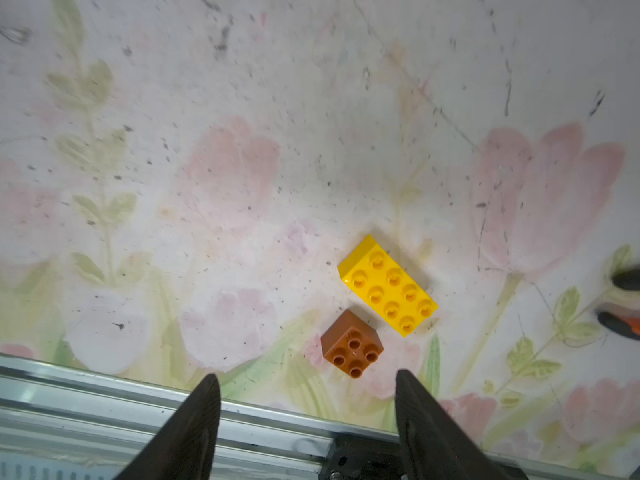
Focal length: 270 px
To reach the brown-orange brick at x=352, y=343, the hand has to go right.
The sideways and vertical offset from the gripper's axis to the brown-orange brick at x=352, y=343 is 3.2 cm to the right and 6.1 cm down.
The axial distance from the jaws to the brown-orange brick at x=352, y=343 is 7.6 cm.
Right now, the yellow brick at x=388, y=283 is 9.7 cm from the gripper tips.
